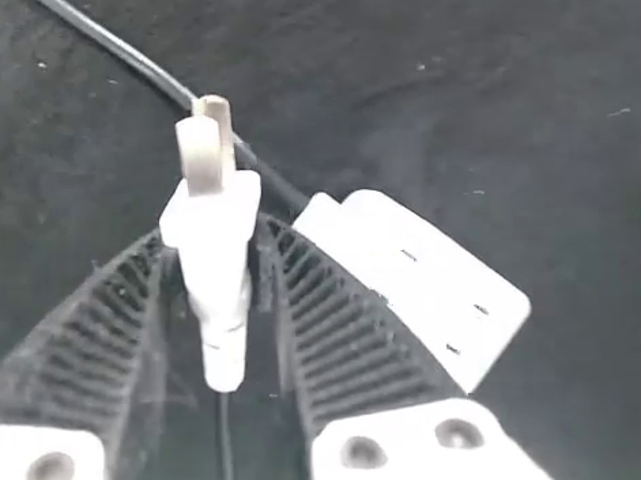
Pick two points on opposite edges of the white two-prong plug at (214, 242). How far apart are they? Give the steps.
Physical size ~ 1.7 cm
Edges: (162, 238), (248, 246)
Size in pixels = sqrt((248 - 162)**2 + (246 - 238)**2) = 86 px
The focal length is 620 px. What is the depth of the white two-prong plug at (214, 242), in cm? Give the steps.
Distance = focal length * physical size / size in pixels = 620 * 1.7 / 86 = 12.3 cm
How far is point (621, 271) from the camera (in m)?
0.167
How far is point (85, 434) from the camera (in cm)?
7.6
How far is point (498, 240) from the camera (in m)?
0.166
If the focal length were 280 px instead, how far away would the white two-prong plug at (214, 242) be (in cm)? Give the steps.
Distance = focal length * physical size / size in pixels = 280 * 1.7 / 86 = 5.5 cm
